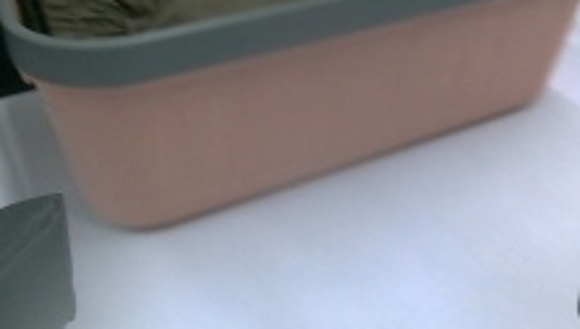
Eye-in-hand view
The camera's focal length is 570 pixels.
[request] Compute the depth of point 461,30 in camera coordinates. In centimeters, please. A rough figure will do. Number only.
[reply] 24
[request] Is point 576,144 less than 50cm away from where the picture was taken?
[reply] yes
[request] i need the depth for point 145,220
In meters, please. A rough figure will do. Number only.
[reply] 0.22
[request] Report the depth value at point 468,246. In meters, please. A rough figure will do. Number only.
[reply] 0.23
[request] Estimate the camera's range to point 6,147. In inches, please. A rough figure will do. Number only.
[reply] 11
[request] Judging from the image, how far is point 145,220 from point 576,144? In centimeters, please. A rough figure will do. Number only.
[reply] 21
